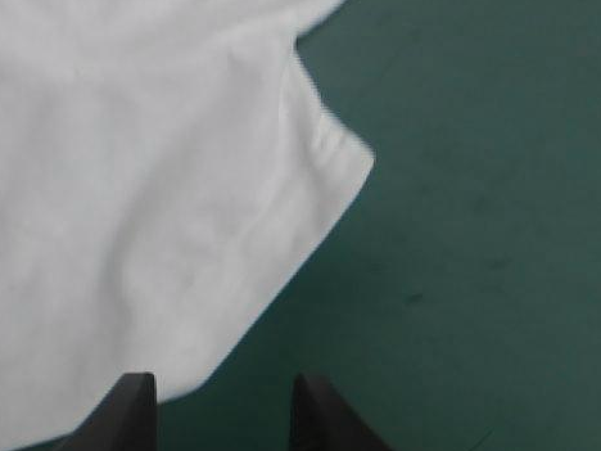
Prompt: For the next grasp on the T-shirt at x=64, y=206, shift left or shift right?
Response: left

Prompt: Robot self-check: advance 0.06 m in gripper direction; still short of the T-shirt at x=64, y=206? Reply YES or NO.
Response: YES

